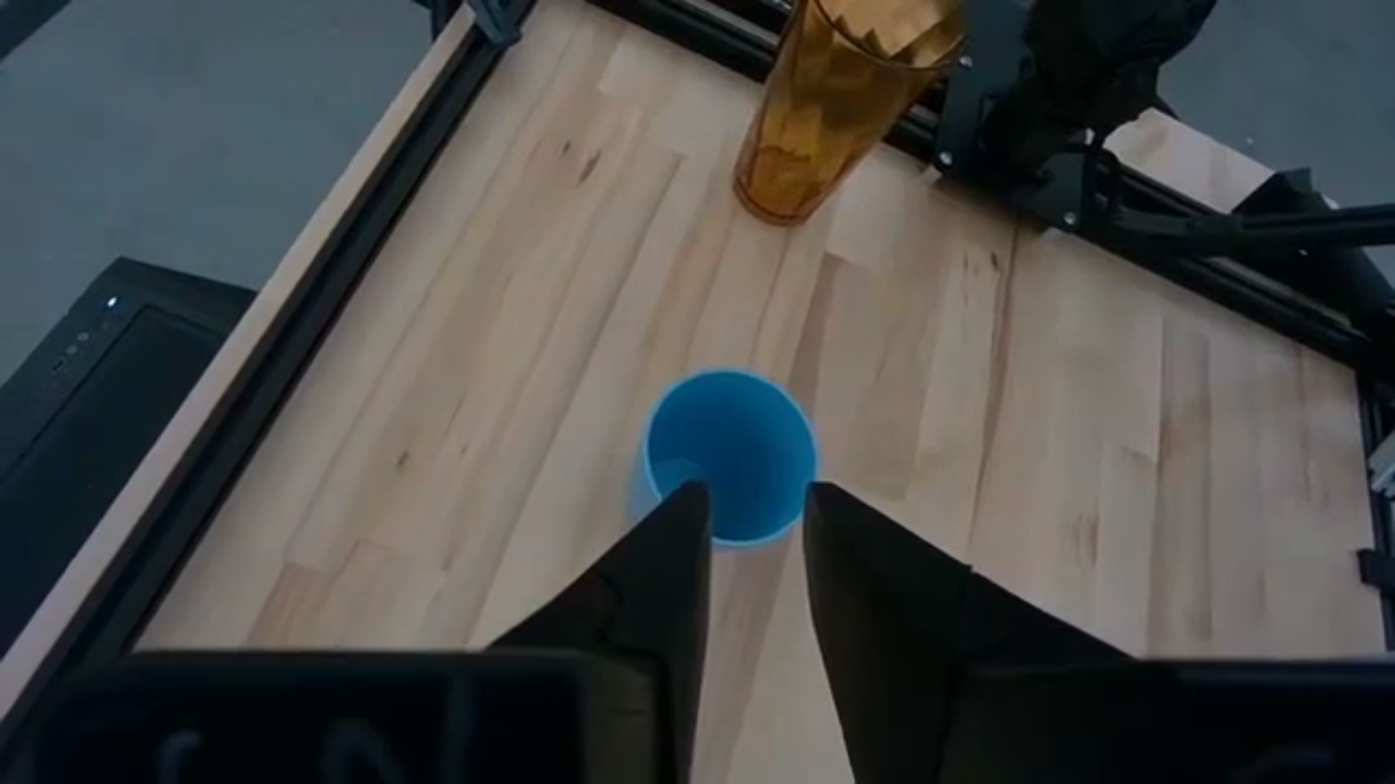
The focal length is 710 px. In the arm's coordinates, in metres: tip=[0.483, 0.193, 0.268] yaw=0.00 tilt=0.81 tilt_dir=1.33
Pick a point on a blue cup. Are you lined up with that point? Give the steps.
Blue cup: pixel (729, 432)
Where the gripper would land, going straight down: (592, 662)
Gap right in the picture: about 0.057 m
Gap up in the picture: about 0.106 m
Picture right, in the arm's axes = (cos(yaw), sin(yaw)) = (cos(0.00), sin(0.00)) = (1.000, 0.000)
Picture up, in the arm's axes = (-sin(yaw), cos(yaw)) = (0.000, 1.000)
Move = gap right * picture right + gap up * picture up = 0.057 * (1.000, 0.000) + 0.106 * (0.000, 1.000) = (0.057, 0.106) m
Target = tip + move = (0.483, 0.193) + (0.057, 0.106) = (0.540, 0.299) m
Distance to move = sqrt(0.057^2 + 0.106^2) = 0.120 m
Lined up (within 0.02 m)? 0.120 >= 0.02, so no
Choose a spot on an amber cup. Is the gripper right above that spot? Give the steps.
Amber cup: pixel (868, 51)
Where the gripper would land, going straight down: (592, 662)
Gap right in the picture: about 0.102 m
Gap up in the picture: about 0.270 m
Picture right, in the arm's axes = (cos(yaw), sin(yaw)) = (cos(0.00), sin(0.00)) = (1.000, 0.000)
Picture up, in the arm's axes = (-sin(yaw), cos(yaw)) = (0.000, 1.000)
Move = gap right * picture right + gap up * picture up = 0.102 * (1.000, 0.000) + 0.270 * (0.000, 1.000) = (0.102, 0.270) m
Target = tip + move = (0.483, 0.193) + (0.102, 0.270) = (0.585, 0.463) m
Distance to move = sqrt(0.102^2 + 0.270^2) = 0.289 m
Lined up (within 0.02 m)? 0.289 >= 0.02, so no
